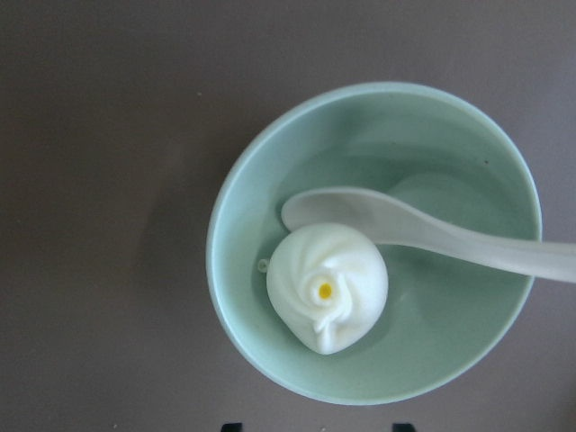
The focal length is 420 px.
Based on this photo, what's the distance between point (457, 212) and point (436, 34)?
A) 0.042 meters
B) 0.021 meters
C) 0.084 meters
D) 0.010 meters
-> C)
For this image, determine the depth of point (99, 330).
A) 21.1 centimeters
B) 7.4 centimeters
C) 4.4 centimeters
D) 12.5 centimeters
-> A)
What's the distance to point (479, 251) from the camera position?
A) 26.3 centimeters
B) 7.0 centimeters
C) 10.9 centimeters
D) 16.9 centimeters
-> D)
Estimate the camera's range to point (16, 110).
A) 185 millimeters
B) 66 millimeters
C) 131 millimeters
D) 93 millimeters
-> A)
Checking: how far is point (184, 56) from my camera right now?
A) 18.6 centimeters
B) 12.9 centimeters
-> A)
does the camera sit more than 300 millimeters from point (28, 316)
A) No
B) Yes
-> A)
